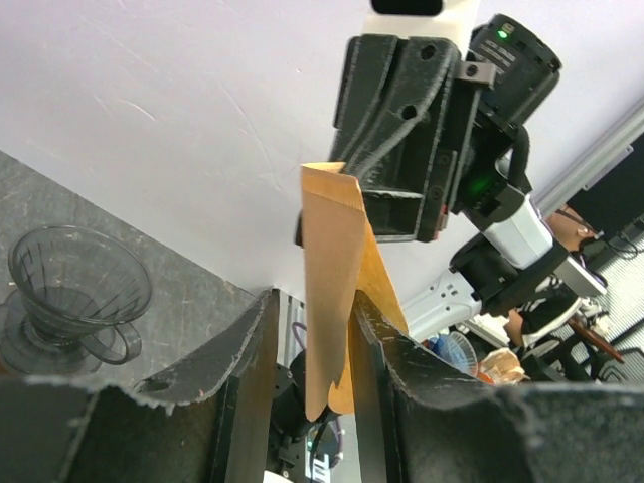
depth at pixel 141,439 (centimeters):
3.9
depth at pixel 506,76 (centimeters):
27.5
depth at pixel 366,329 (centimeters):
10.4
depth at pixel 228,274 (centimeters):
81.7
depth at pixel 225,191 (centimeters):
77.2
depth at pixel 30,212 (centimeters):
61.7
